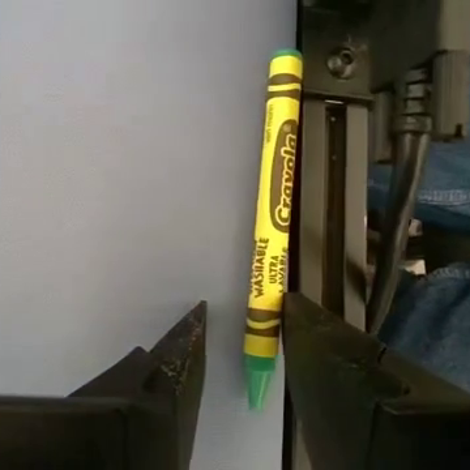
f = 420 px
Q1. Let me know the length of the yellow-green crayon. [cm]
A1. 9

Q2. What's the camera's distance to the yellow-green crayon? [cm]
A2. 10

